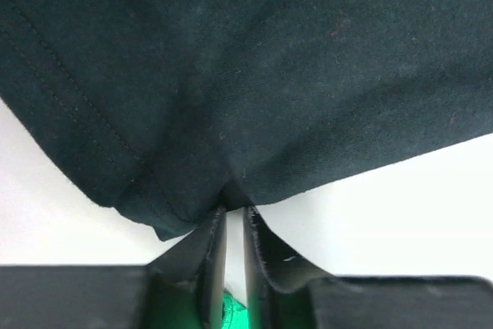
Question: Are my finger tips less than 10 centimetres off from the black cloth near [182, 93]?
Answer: yes

